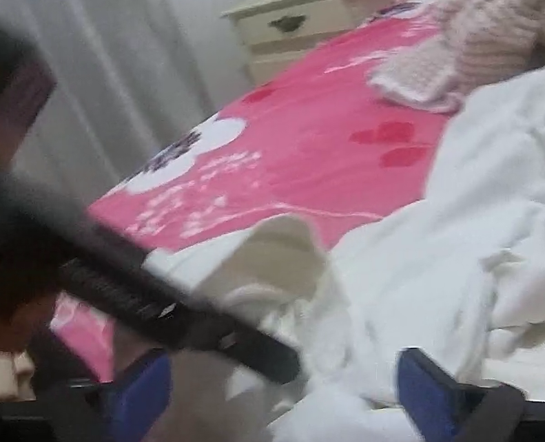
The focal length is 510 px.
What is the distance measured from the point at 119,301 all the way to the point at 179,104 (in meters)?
1.542

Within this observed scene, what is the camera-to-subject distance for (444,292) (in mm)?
262

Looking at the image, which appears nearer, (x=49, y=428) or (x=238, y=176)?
(x=49, y=428)

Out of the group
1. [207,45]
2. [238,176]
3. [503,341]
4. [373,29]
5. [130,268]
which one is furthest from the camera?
[207,45]

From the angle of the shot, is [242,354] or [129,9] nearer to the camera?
[242,354]

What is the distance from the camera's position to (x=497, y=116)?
0.399 meters

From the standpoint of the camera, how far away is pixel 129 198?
25.78 inches

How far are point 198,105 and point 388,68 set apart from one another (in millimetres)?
1153

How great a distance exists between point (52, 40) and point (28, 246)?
1399 mm

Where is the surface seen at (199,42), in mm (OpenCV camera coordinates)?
(-257, -625, 1720)

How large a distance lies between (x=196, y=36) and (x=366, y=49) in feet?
3.389

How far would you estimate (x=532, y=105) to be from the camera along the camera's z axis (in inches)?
14.83

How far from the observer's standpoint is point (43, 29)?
1.309m

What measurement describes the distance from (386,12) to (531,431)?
1.099 meters

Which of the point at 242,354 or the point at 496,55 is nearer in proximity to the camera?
the point at 242,354

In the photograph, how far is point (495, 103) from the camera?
426 mm

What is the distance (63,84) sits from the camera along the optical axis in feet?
4.542

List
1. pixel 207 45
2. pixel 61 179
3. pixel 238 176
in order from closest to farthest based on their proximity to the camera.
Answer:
pixel 238 176, pixel 61 179, pixel 207 45

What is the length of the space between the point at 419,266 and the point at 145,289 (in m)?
0.177

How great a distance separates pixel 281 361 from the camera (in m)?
0.202

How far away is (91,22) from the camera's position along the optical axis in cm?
139.2

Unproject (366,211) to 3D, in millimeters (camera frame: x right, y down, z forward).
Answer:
(82, -9, 447)

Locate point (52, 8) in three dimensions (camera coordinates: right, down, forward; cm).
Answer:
(-63.8, -61.6, 130.7)
